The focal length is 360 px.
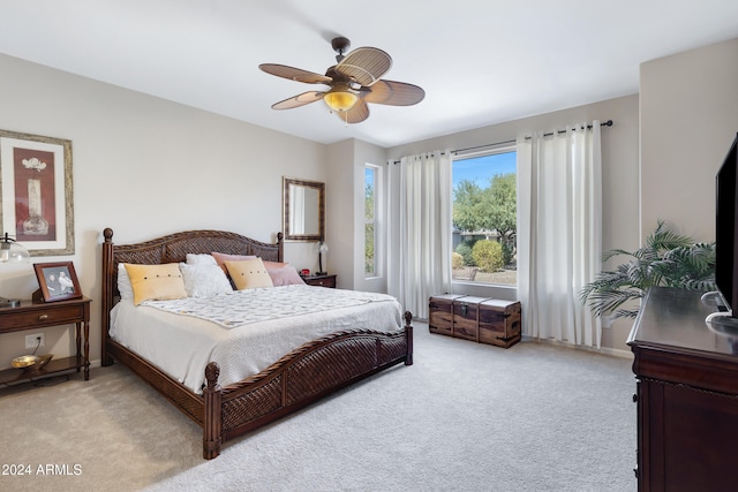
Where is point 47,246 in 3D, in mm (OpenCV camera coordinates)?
(-2835, 0, 3178)

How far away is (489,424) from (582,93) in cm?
335

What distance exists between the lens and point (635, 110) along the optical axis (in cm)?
366

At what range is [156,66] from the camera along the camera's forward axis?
10.2ft

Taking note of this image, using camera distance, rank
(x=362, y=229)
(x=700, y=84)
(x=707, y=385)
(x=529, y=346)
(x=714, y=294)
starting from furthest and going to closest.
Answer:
1. (x=362, y=229)
2. (x=529, y=346)
3. (x=700, y=84)
4. (x=714, y=294)
5. (x=707, y=385)

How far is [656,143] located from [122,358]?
4890mm

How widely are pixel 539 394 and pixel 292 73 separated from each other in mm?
3013

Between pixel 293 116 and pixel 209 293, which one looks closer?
pixel 209 293

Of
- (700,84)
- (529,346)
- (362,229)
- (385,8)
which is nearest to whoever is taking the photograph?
(385,8)

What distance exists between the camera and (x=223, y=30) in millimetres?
2574

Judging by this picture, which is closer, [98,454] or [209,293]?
[98,454]

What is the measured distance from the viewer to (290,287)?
13.5 feet

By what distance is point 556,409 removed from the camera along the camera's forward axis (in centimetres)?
262

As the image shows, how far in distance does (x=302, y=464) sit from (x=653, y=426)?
166cm

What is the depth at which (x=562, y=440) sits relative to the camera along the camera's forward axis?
2.21m

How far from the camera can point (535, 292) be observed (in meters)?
4.29

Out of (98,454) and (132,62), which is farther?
(132,62)

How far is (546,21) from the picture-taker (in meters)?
2.47

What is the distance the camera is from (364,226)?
218 inches

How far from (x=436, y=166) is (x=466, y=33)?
99.9 inches

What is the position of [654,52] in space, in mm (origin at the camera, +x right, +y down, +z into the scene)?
(2294, -1557, 2893)

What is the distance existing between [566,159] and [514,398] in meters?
2.71

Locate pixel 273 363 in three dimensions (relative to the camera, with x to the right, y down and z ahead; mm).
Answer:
(-624, 771, 2359)
